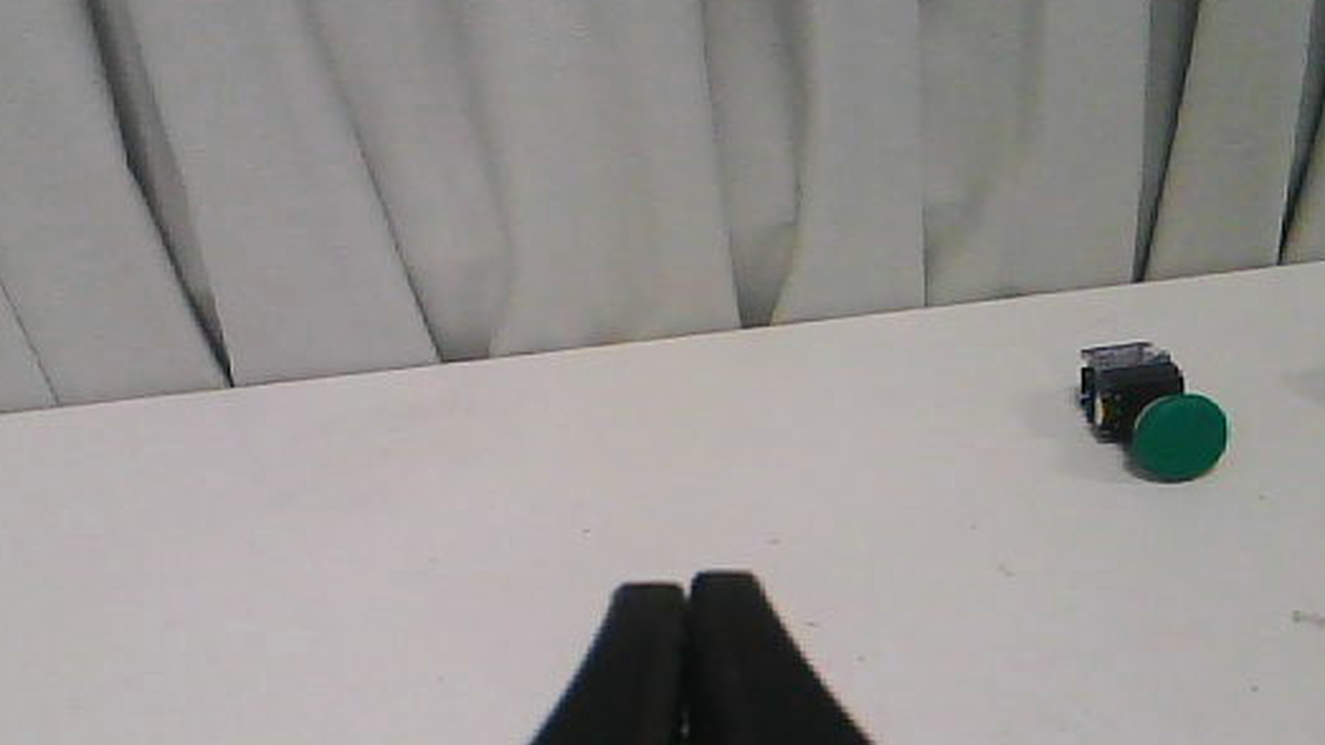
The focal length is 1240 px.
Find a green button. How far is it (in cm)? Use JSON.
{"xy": [1181, 429], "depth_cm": 50.3}
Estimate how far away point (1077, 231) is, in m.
0.672
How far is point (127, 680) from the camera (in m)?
0.459
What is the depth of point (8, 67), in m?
0.577
